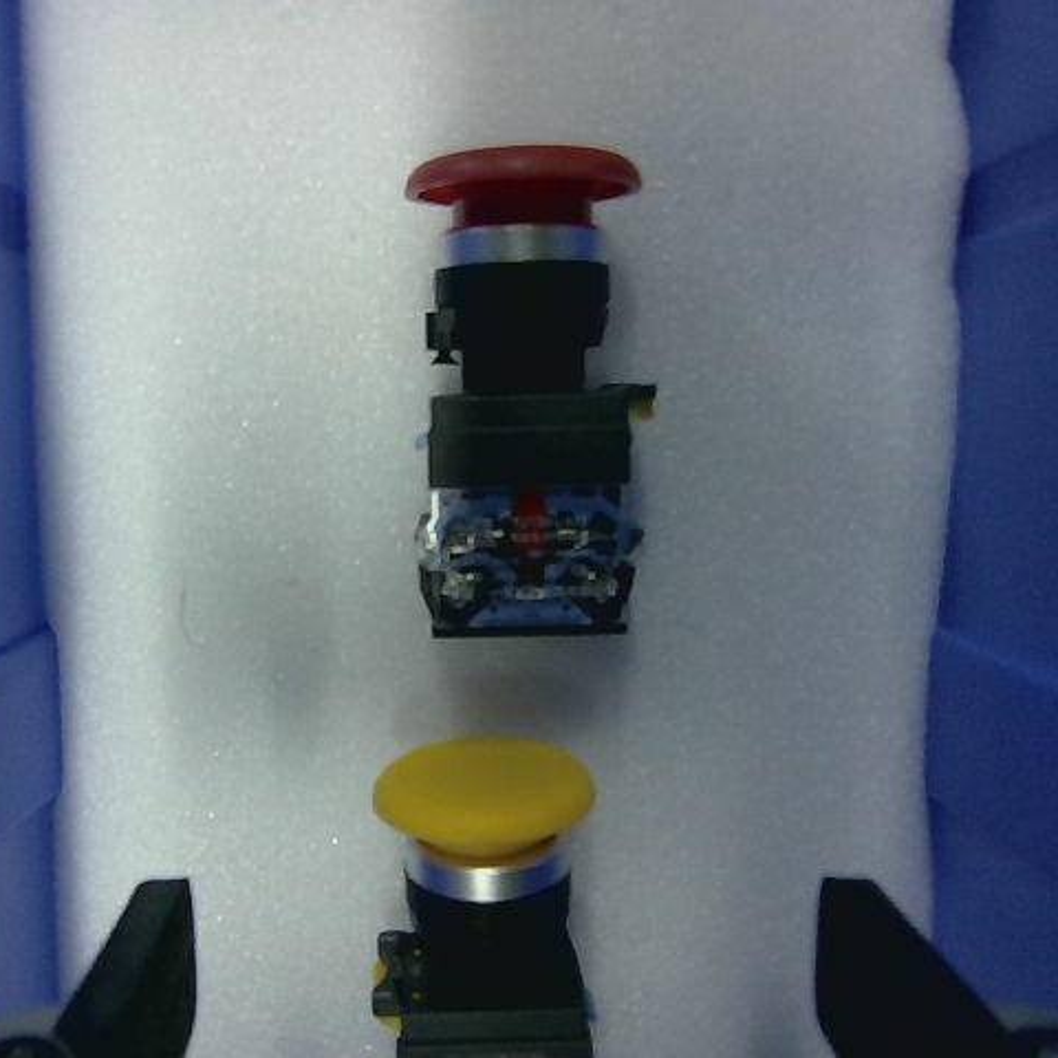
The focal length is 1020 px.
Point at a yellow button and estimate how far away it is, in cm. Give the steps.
Position in the image: (486, 799)
Edges: (373, 797), (594, 797)
Span in the image = 594 - 373 = 221 px
Real span ≈ 3.8 cm
Distance = focal length × real span / span in the image = 1020 × 3.8 / 221 = 17.5 cm
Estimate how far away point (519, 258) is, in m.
0.158
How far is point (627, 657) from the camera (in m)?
0.195
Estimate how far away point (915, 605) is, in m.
0.192
